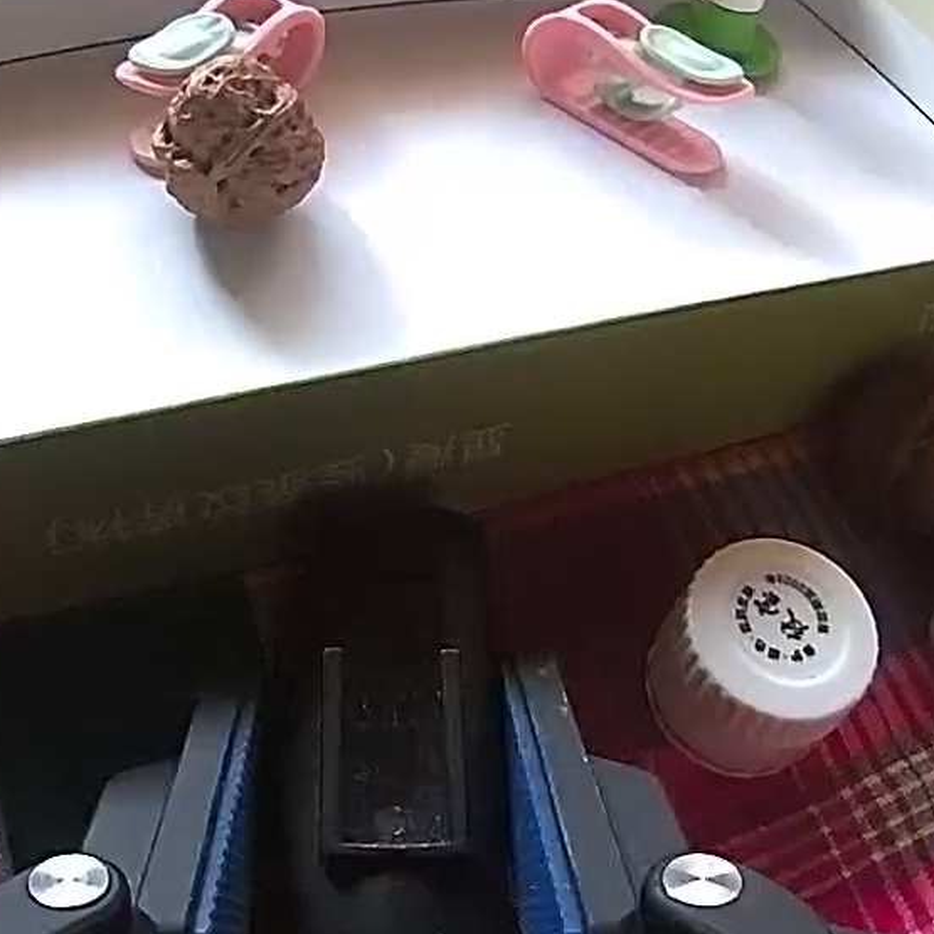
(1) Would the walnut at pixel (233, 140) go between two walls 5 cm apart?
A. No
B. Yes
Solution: B
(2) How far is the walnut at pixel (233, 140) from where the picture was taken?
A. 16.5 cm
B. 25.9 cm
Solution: A
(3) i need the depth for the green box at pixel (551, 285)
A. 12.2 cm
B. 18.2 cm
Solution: B
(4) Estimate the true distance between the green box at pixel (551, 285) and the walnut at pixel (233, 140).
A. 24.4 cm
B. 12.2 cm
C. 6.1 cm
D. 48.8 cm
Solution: C
